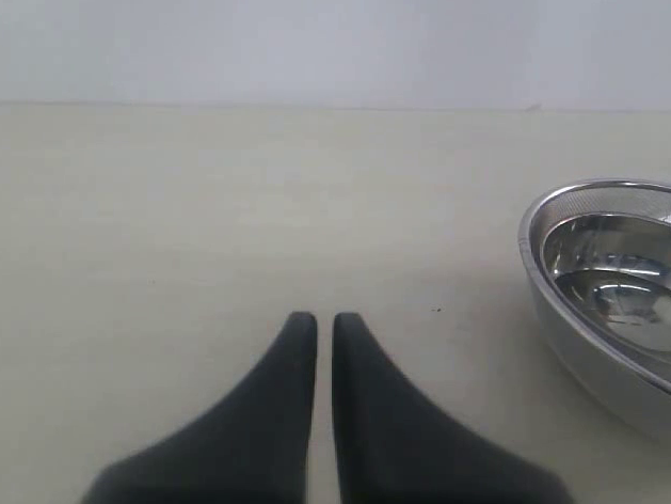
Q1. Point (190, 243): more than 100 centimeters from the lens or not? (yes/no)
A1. No.

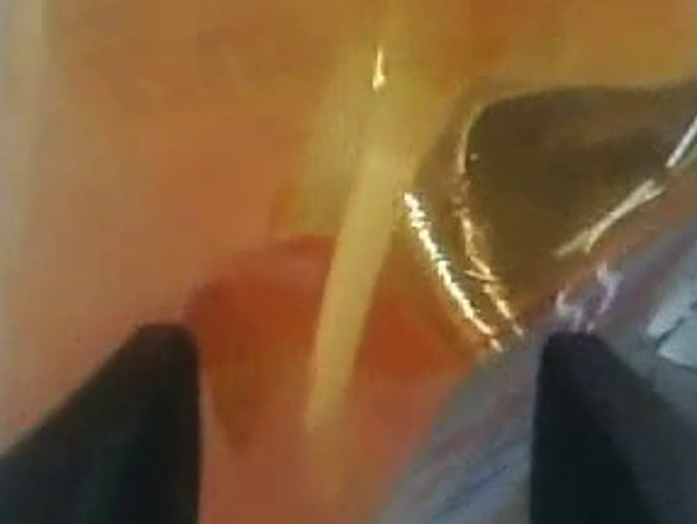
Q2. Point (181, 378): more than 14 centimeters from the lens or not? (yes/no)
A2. No.

